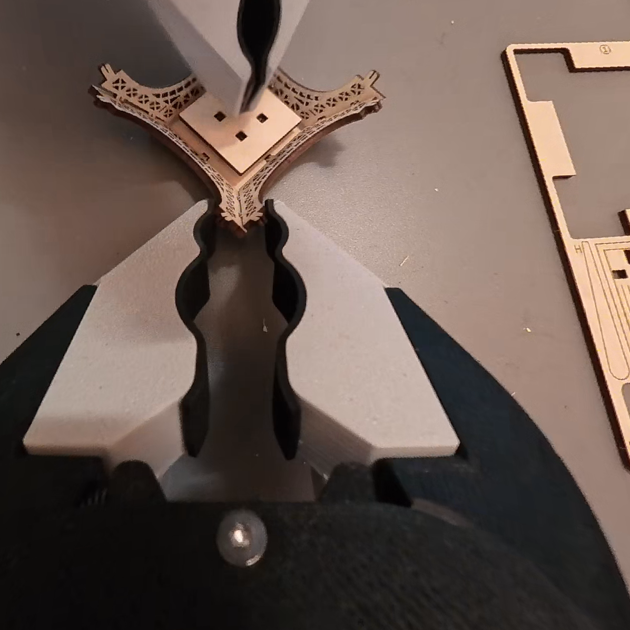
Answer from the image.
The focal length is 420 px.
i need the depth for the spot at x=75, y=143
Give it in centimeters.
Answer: I'd estimate 14 centimeters.
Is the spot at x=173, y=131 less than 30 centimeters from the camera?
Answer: yes
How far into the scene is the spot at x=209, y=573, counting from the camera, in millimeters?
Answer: Estimated at 51 millimeters.
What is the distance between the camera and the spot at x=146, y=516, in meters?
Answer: It's roughly 0.05 meters from the lens.
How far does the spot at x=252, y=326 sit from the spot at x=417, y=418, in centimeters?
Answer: Just about 8 centimeters.
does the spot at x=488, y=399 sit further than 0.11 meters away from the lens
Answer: no
